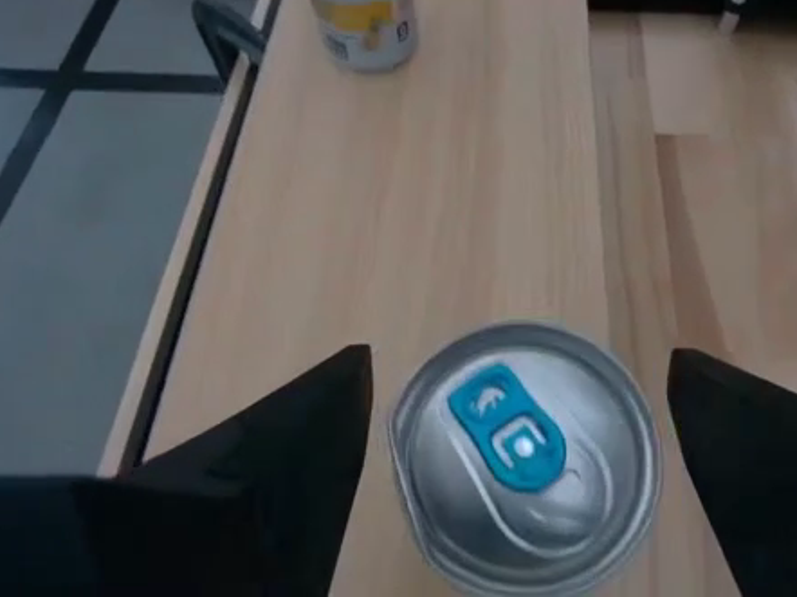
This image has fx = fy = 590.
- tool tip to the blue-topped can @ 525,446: 1.2 cm
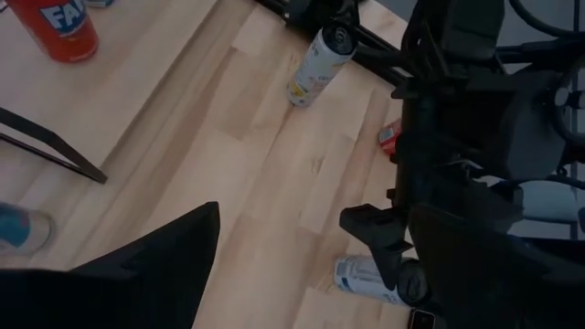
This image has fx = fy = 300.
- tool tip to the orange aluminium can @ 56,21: 37.2 cm
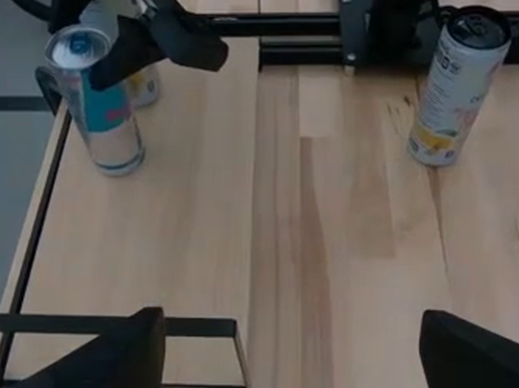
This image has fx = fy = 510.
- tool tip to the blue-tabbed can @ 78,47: 36.8 cm
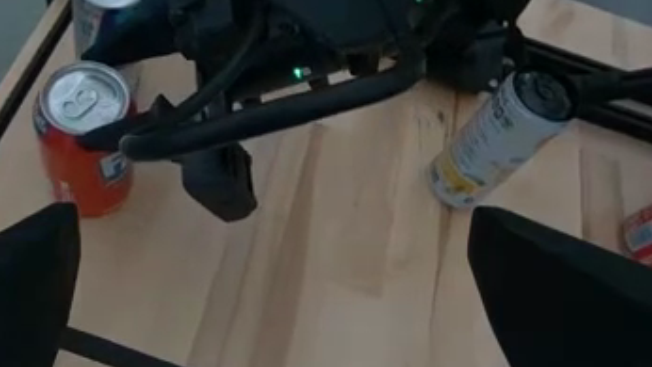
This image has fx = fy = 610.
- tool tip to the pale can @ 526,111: 39.6 cm
